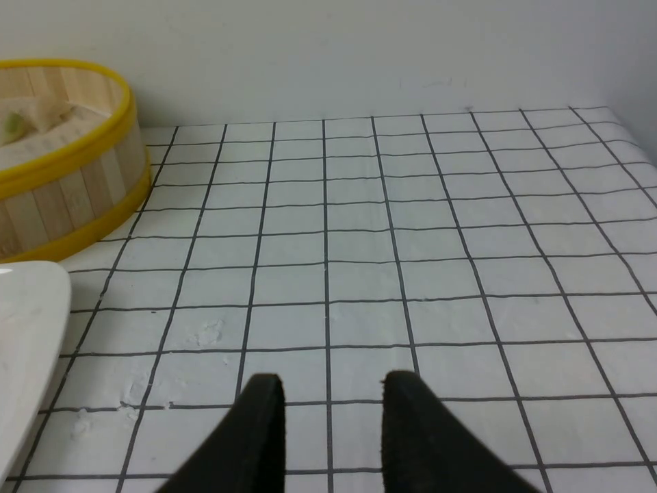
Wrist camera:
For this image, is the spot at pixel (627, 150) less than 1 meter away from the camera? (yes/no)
Yes
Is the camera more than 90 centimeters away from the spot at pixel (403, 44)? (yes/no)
No
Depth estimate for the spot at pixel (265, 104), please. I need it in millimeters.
The depth is 583 millimeters.
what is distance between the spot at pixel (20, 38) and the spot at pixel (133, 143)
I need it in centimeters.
They're about 19.3 centimeters apart.
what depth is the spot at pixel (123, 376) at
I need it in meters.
I'd estimate 0.313 meters.
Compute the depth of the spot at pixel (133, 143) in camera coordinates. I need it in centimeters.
It's about 44.6 centimeters away.
